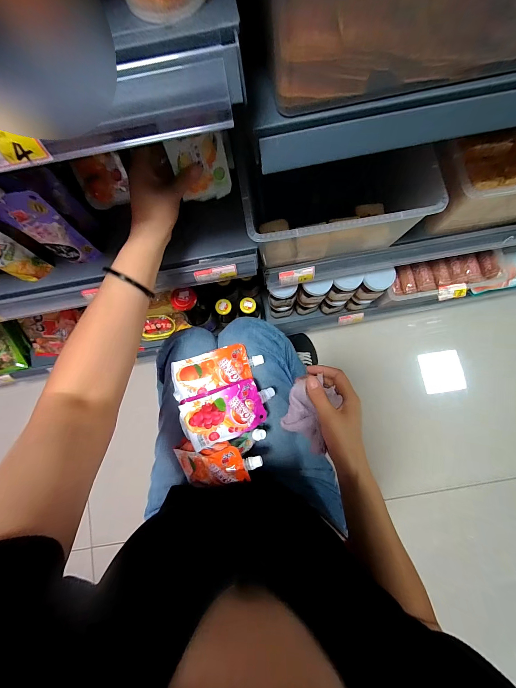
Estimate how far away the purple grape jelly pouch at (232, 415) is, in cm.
45.8
